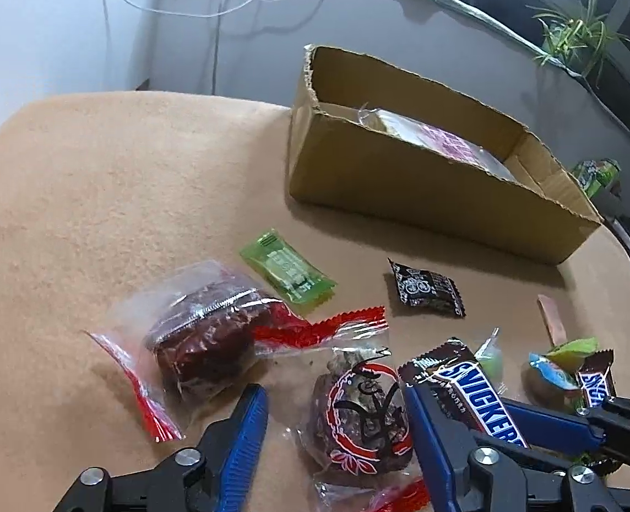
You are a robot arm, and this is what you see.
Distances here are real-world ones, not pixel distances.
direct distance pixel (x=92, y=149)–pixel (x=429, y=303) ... 10 inches
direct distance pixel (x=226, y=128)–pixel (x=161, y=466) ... 9 inches
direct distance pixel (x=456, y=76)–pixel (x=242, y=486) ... 31 inches
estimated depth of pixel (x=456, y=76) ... 24 inches
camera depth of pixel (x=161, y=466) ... 3 inches
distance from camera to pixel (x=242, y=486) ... 3 inches
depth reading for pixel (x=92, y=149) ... 8 inches
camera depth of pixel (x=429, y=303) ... 7 inches
